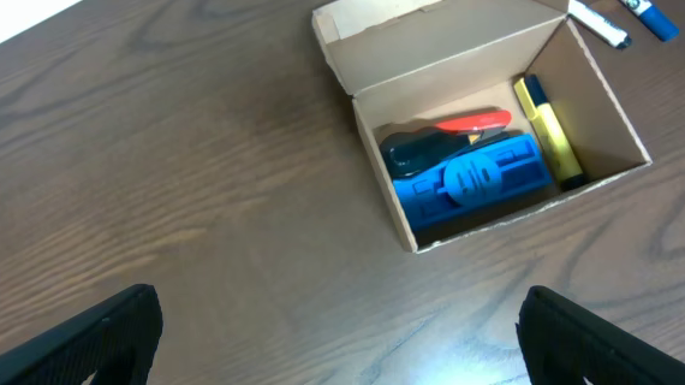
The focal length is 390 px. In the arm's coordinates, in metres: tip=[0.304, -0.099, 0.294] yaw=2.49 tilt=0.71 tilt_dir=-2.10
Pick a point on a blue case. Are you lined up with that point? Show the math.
Blue case: pixel (472, 181)
Spot straight below the gripper: (364, 277)
Offset right in the image ≈ 0.103 m
Offset up in the image ≈ 0.090 m
Image right, in the arm's axes = (cos(yaw), sin(yaw)) = (cos(2.49), sin(2.49)) = (-0.795, 0.606)
Image up, in the arm's axes = (-sin(yaw), cos(yaw)) = (-0.606, -0.795)
Move = offset right · image right + offset up · image up = 0.103 · (-0.795, 0.606) + 0.090 · (-0.606, -0.795) = (-0.136, -0.009) m
Target = tip + move = (0.304, -0.099) + (-0.136, -0.009) = (0.168, -0.108) m
Length of the move = √((-0.136)² + (-0.009)²) = 0.136 m
Lined up (within 0.02 m)? 0.136 ≥ 0.02, so no
